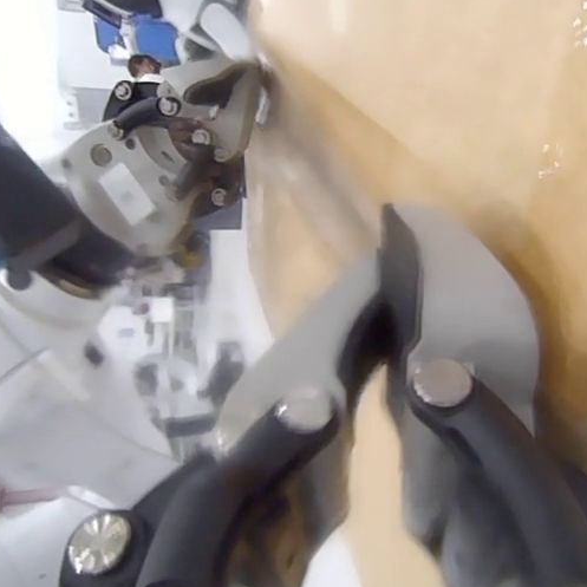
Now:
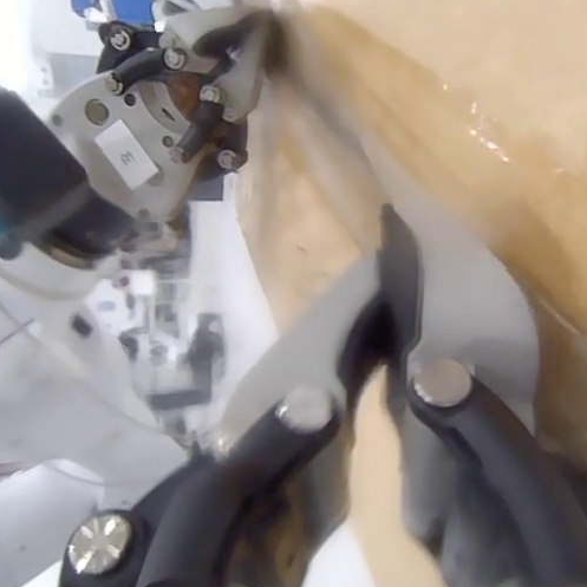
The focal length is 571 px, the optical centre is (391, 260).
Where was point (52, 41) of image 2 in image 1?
[77, 77]
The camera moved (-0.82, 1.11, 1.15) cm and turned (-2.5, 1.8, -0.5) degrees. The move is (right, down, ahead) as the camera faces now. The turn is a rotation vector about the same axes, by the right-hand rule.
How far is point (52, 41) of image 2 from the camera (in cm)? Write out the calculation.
Same point in image 1: (77, 77)
Lens distortion: too large to triangulate
Estimated depth ≈ 526.3 cm
